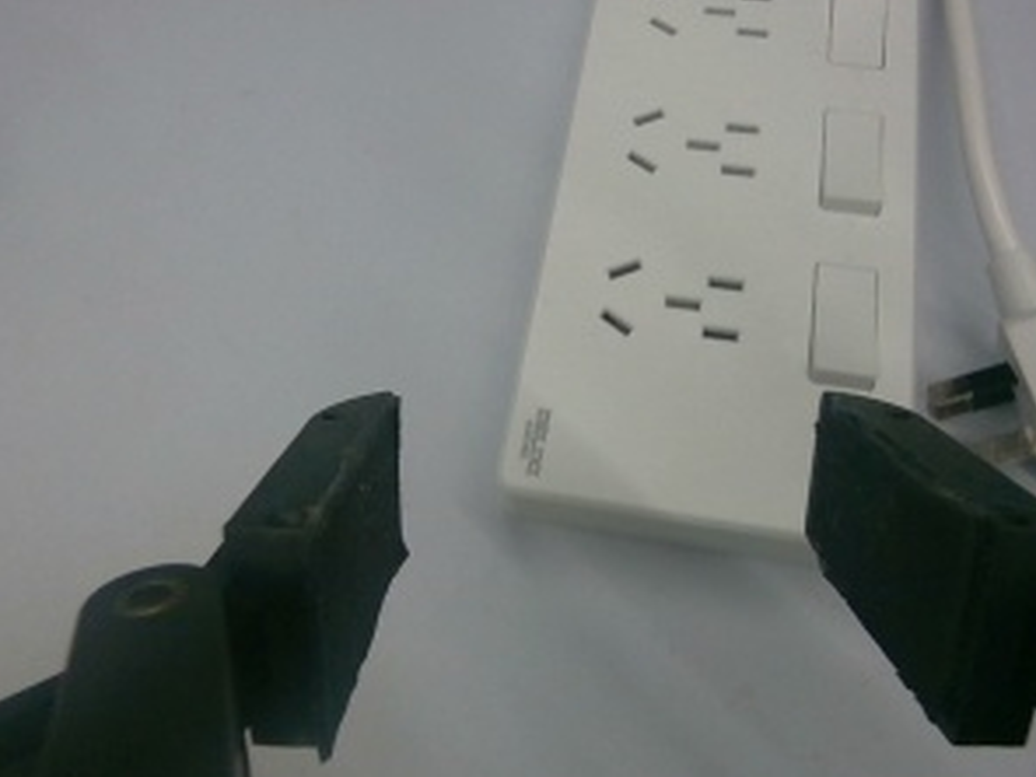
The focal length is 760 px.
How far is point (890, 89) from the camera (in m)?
0.191
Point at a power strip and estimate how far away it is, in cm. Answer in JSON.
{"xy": [726, 295], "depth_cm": 17.4}
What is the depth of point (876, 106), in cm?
18.9
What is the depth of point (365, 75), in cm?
23.9
